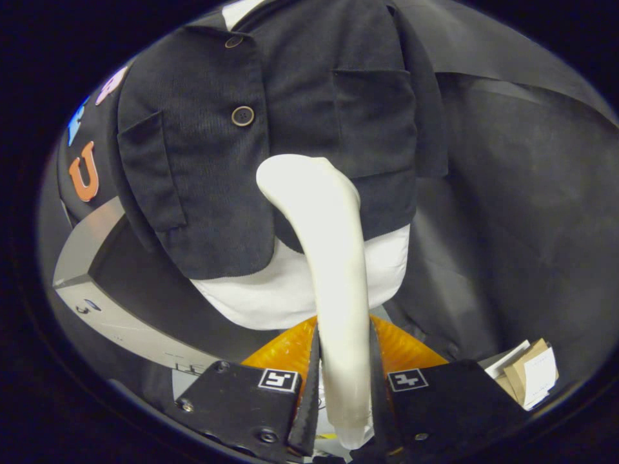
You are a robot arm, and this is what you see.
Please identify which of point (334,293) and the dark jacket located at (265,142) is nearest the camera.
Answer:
Pretty sure it's point (334,293).
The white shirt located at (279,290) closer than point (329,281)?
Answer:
No.
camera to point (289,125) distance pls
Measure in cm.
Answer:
The depth is 17.4 cm.
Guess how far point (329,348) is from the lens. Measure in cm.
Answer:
The depth is 10.2 cm.
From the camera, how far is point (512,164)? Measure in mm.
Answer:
Somewhere near 239 mm.
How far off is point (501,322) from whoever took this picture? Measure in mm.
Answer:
Roughly 396 mm from the viewpoint.
